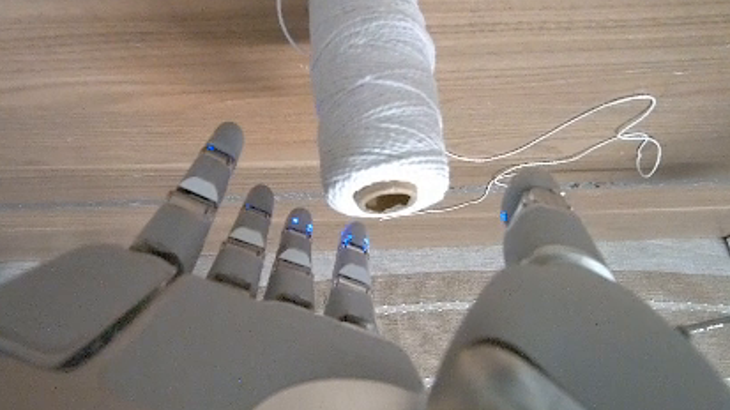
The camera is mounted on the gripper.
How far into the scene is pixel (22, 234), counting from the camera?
0.456 m
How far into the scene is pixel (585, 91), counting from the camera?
0.285 m
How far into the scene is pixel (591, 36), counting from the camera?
0.234 m
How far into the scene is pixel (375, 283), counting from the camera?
0.645 m
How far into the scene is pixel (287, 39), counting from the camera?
0.207 m
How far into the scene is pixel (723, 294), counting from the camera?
0.720 m
